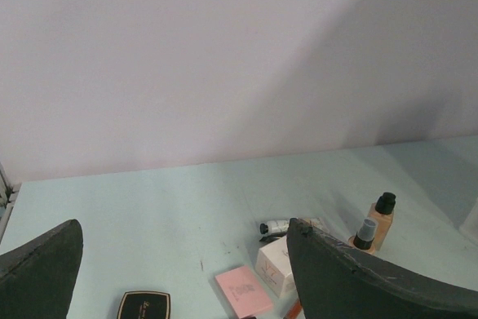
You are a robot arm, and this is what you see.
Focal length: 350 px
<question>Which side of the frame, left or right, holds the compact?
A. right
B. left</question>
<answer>B.</answer>
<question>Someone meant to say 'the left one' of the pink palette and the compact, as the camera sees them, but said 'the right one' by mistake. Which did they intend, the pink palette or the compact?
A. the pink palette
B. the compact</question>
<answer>B.</answer>
